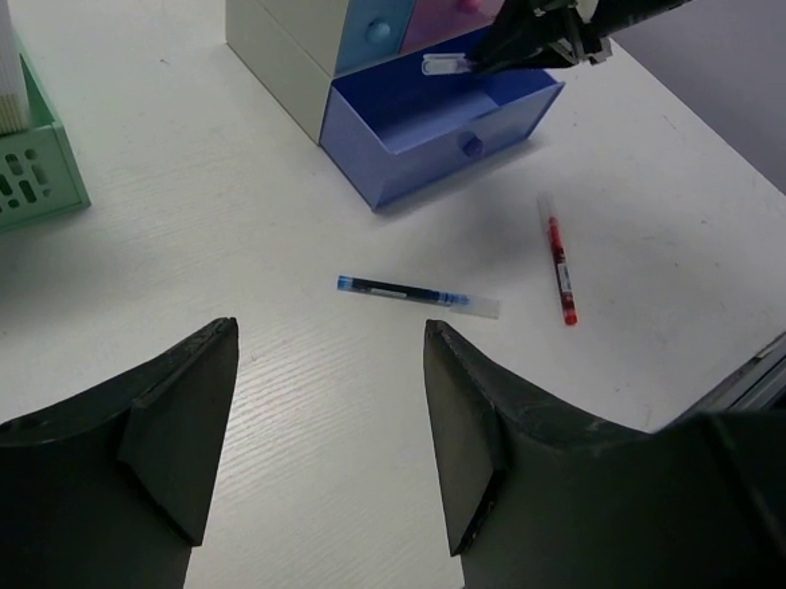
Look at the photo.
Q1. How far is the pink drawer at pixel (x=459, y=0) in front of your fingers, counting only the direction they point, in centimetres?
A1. 40.6

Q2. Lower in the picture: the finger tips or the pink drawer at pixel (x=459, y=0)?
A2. the finger tips

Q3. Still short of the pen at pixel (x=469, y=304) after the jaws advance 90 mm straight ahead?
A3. yes

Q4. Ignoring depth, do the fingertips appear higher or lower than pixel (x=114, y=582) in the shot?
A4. higher

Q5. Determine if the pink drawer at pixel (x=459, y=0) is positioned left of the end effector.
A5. no

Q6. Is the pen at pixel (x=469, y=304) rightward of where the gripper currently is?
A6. yes

